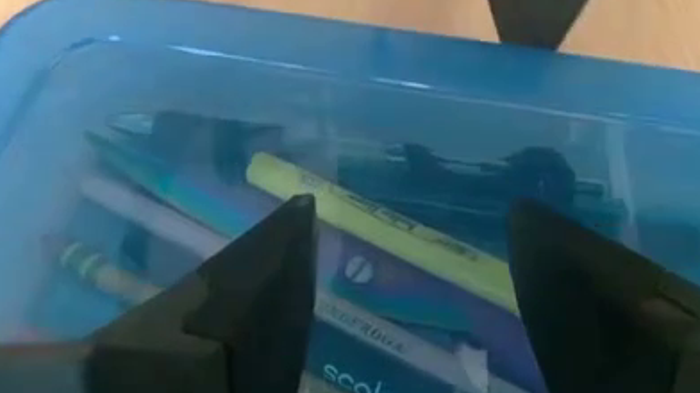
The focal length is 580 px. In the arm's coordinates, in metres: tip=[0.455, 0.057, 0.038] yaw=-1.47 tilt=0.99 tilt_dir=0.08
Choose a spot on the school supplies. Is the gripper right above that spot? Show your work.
School supplies: at (366, 233)
Where the gripper would land: (405, 302)
Gap right in the picture ≈ -0.009 m
Gap up in the picture ≈ 0.017 m
Picture right, in the arm's axes = (cos(yaw), sin(yaw)) = (cos(-1.47), sin(-1.47)) = (0.101, -0.995)
Picture up, in the arm's axes = (-sin(yaw), cos(yaw)) = (0.995, 0.101)
Move = gap right × picture right + gap up × picture up = -0.009 × (0.101, -0.995) + 0.017 × (0.995, 0.101) = (0.016, 0.011) m
Goal = tip + move = (0.455, 0.057) + (0.016, 0.011) = (0.471, 0.068) m
Length of the move = √(0.016² + 0.011²) = 0.019 m
Lined up (within 0.02 m)? 0.019 < 0.02, so yes
